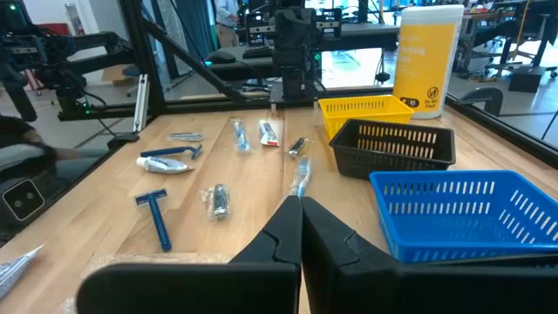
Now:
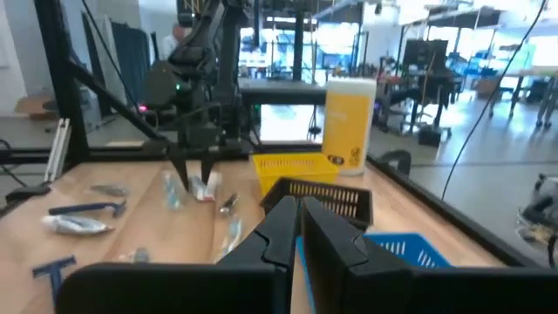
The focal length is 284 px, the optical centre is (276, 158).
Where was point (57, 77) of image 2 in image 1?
[134, 34]
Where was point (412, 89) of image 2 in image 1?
[506, 22]
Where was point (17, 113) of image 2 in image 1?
[104, 81]
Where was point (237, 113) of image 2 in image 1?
[302, 58]
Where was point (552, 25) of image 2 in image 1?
out of view
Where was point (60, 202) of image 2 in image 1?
[148, 147]
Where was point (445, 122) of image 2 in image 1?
[549, 62]
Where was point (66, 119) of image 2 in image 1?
[145, 75]
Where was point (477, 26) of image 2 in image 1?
out of view
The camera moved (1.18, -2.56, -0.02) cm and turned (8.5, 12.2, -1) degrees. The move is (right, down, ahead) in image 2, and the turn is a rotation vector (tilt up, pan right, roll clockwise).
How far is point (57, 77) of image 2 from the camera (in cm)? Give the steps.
In image 1: (134, 34)
Lens distortion: small
With the camera's turn undone = (134, 34) rotated by (-8.5, -12.2, 1) degrees = (62, 65)
Disparity in y = 65 − 77 = -12 px
Pixels from centre = 65 − 158 = -93 px
Depth = (focal length × move down − pixels from centre × move ahead) / disparity = (284 × (-2.56) − (-93) × (-0.02)) / (-12) = (-727.04 − 1.86) / (-12) = -728.9 / (-12) = 60.7 cm
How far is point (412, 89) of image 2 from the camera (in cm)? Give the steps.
In image 1: (506, 22)
Lens distortion: small
With the camera's turn undone = (506, 22) rotated by (-8.5, -12.2, 1) degrees = (413, 87)
Disparity in y = 87 − 89 = -2 px, too small to triangulate
Depth ≈ 419.9 cm
